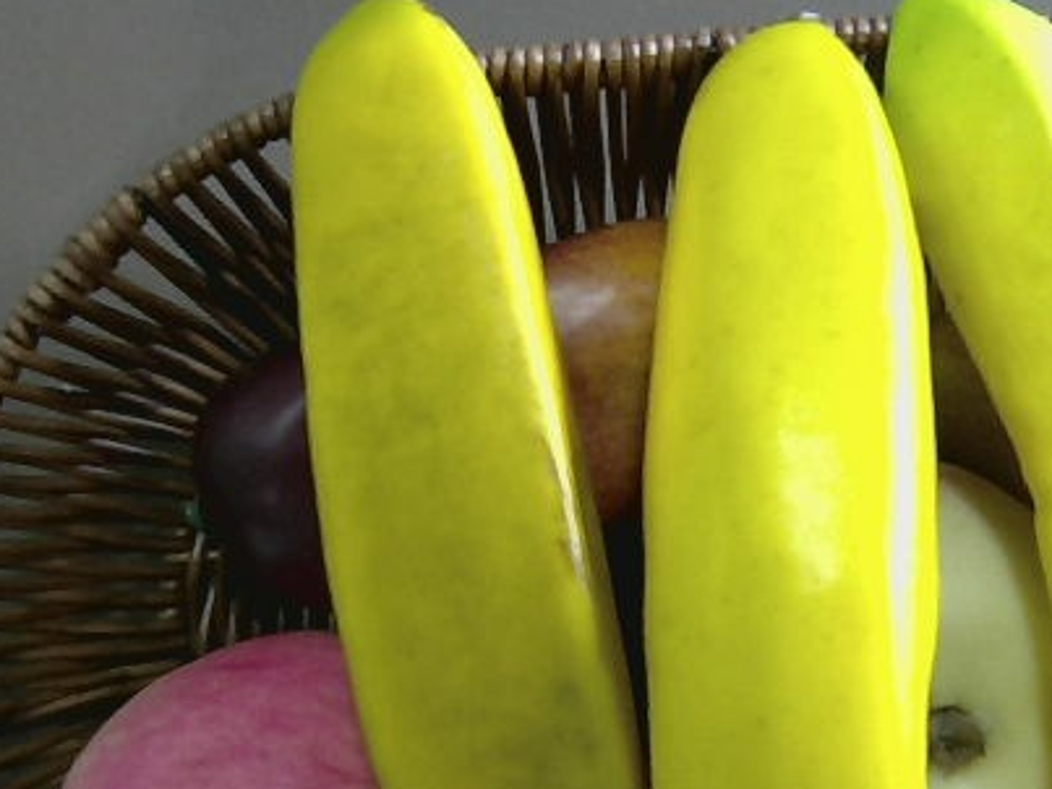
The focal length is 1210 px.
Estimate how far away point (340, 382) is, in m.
0.17
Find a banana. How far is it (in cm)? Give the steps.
Position in the image: (479, 628)
Edge pixels: (328, 557), (595, 507)
Size in the image = √((595 - 328)² + (557 - 507)²) = 272 px
Physical size ≈ 3.9 cm
Depth = focal length · physical size / size in the image = 1210 · 3.9 / 272 = 17.3 cm
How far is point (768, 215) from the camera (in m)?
0.17
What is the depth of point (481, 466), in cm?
16.8
